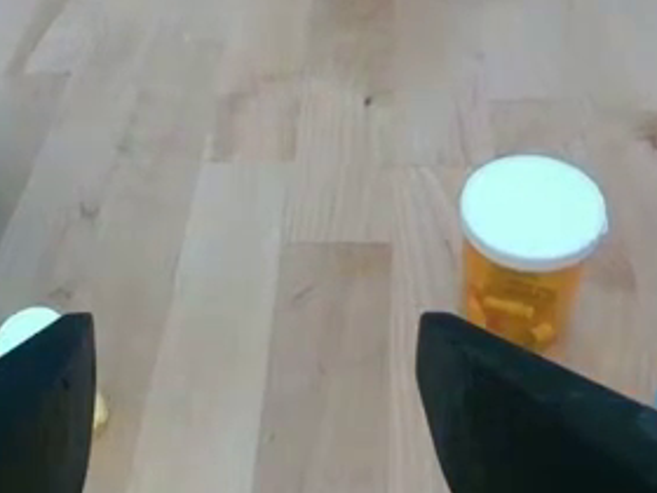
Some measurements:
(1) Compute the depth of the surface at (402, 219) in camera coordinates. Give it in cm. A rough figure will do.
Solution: Somewhere near 35cm.
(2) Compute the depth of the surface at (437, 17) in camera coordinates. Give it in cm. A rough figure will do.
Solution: Somewhere near 44cm.
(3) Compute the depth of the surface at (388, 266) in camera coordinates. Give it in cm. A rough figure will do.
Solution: Somewhere near 33cm.
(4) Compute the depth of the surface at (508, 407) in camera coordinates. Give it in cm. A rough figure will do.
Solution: Somewhere near 9cm.
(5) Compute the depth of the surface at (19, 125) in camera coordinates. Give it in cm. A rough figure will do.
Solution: Somewhere near 41cm.
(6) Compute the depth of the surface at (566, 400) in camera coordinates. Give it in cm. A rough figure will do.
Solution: Somewhere near 8cm.
